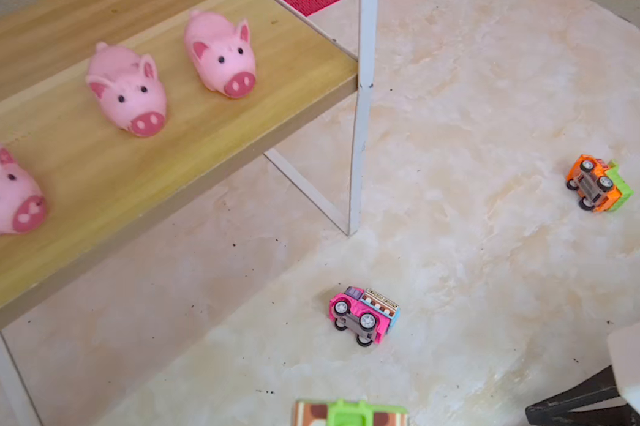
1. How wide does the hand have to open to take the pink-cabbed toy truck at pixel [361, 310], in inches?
1.3 inches
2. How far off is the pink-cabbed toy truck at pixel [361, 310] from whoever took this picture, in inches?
12.4 inches
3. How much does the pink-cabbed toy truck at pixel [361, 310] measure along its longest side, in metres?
0.047 metres
